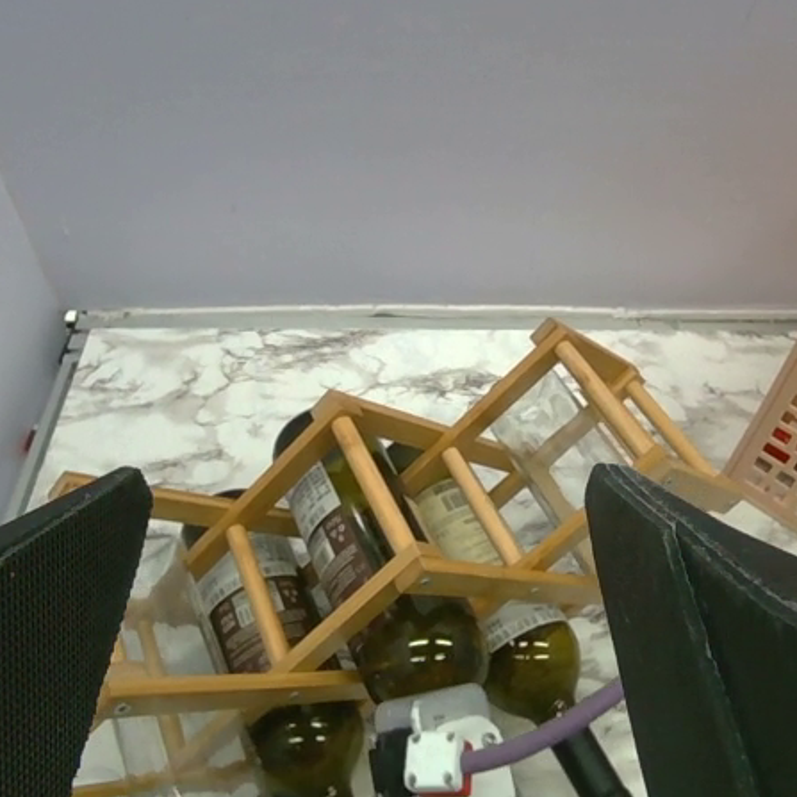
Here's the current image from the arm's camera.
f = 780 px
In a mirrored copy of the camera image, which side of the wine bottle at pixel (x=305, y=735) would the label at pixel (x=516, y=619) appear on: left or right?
left
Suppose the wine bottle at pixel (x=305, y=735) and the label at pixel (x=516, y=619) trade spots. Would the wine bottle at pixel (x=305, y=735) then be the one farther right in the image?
yes
